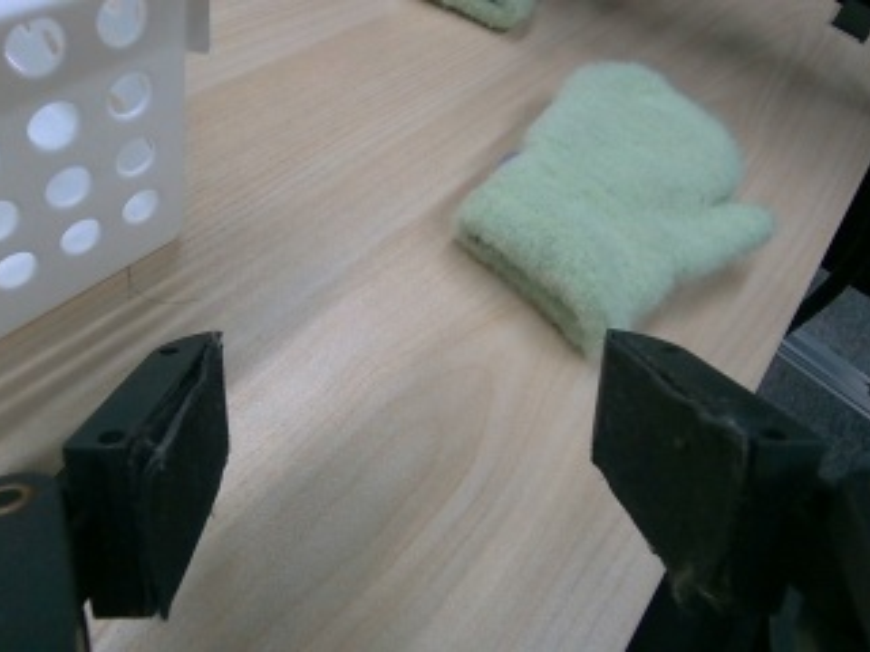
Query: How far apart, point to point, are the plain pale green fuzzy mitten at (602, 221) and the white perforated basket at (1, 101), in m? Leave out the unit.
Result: 0.144
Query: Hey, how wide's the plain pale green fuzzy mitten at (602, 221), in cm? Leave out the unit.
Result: 6.5
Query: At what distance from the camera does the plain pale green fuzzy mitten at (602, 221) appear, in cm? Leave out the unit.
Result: 16.6
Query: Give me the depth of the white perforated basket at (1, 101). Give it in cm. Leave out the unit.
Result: 9.0
